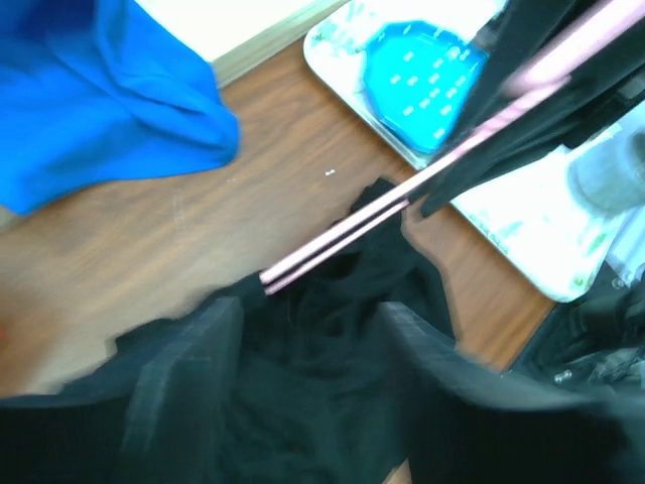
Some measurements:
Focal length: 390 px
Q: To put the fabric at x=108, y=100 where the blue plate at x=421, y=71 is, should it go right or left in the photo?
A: right
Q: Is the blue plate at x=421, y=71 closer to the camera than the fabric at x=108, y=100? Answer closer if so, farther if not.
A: farther
